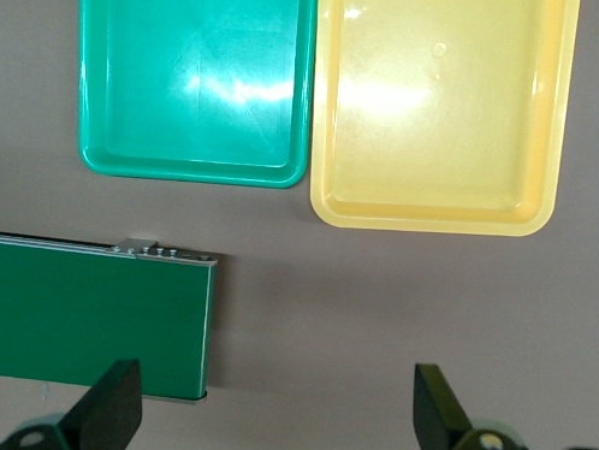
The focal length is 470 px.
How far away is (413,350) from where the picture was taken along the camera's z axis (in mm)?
562

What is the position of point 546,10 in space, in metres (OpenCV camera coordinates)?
(0.264, -0.229, 0.476)

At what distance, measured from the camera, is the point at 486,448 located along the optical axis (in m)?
0.103

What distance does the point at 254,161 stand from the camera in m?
0.530

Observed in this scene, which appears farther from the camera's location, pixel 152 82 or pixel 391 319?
pixel 391 319

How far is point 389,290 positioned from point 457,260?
0.087 meters

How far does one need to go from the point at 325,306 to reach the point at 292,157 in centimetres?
18.1

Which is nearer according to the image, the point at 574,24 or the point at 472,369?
the point at 574,24

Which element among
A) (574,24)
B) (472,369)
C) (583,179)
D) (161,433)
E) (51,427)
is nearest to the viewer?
(51,427)

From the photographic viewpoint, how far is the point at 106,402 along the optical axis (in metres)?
0.129

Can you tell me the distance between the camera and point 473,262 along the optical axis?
53.8cm

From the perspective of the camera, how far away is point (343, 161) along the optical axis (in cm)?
52.4

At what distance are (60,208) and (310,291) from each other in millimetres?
311

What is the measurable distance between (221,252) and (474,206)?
297mm

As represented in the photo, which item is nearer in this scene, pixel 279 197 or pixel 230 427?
pixel 279 197

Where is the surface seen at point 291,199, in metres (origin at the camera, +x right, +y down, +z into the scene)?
(-0.009, -0.030, 0.536)

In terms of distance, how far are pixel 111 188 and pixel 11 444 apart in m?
0.476

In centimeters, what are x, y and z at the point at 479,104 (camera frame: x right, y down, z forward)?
(19.9, -13.4, 50.3)

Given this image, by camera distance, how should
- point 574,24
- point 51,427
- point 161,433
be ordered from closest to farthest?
point 51,427
point 574,24
point 161,433

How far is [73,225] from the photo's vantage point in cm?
55.7

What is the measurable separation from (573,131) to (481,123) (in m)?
0.103

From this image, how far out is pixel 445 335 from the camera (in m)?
0.556

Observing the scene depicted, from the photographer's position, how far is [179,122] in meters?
0.526
